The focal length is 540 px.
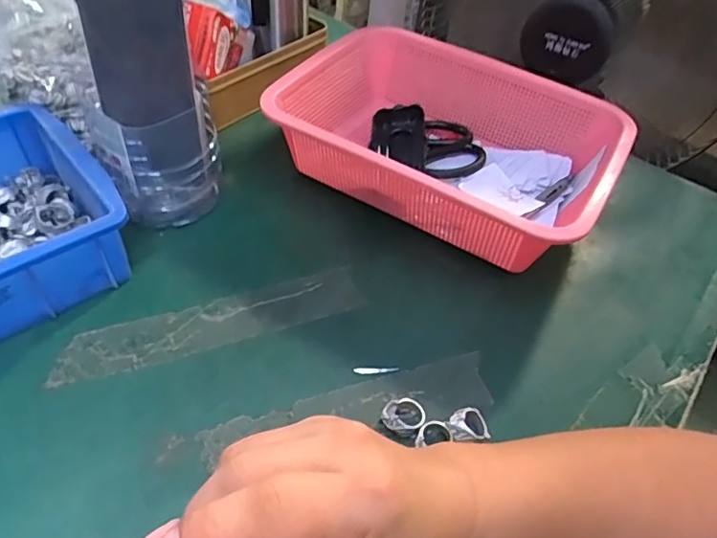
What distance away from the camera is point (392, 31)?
566 millimetres

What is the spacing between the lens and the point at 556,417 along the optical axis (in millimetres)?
379

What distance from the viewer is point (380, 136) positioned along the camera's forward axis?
0.53 m

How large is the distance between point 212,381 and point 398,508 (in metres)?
0.22

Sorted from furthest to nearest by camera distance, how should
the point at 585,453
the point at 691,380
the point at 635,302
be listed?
the point at 635,302 → the point at 691,380 → the point at 585,453

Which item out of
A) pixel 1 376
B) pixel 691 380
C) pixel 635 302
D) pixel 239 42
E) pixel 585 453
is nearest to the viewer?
pixel 585 453

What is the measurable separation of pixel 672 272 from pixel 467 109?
262 millimetres

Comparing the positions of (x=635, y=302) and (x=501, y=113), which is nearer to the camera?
(x=635, y=302)

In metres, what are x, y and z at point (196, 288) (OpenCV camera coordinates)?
(-0.130, 0.016, 0.432)

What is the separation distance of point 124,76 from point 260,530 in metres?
0.37

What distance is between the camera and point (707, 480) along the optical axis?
279mm

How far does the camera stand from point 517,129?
1.848 feet

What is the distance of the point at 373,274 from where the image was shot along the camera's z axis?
1.479 feet

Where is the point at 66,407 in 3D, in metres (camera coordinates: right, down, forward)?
(-0.193, 0.092, 0.355)

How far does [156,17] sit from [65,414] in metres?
0.29

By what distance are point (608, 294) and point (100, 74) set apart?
453mm

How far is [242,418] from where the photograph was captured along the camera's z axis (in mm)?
360

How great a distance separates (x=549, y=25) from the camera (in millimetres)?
575

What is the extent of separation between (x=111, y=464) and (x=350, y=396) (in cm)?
15.8

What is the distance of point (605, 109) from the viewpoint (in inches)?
19.46

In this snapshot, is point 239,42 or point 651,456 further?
point 239,42

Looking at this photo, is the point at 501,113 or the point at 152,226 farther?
the point at 501,113

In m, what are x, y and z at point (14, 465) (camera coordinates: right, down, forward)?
(-0.210, 0.121, 0.328)
